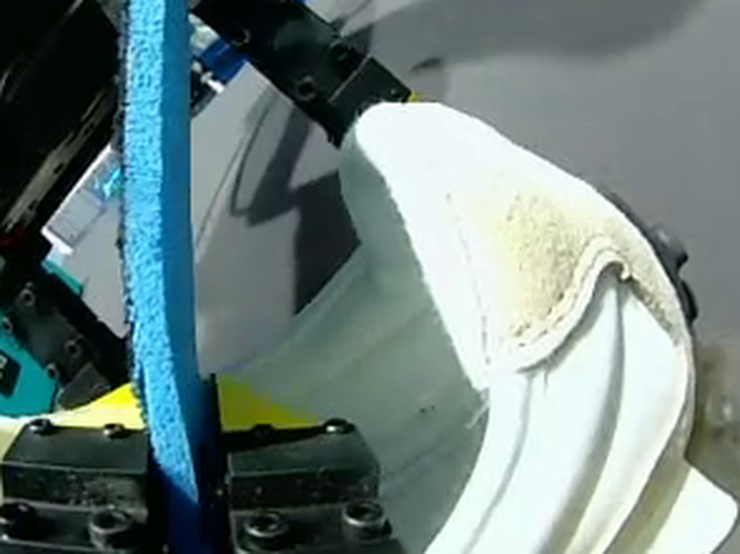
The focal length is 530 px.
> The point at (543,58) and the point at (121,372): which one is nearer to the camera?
the point at (121,372)
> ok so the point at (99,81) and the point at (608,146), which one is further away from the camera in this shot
the point at (608,146)
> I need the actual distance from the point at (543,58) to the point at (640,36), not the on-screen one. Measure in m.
0.064 metres
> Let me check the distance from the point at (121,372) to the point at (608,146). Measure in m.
0.200 metres
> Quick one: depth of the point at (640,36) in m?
0.218 metres
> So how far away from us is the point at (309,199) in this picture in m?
0.360 metres
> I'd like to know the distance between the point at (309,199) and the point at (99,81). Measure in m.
0.246 metres
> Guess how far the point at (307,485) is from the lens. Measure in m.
0.079 metres
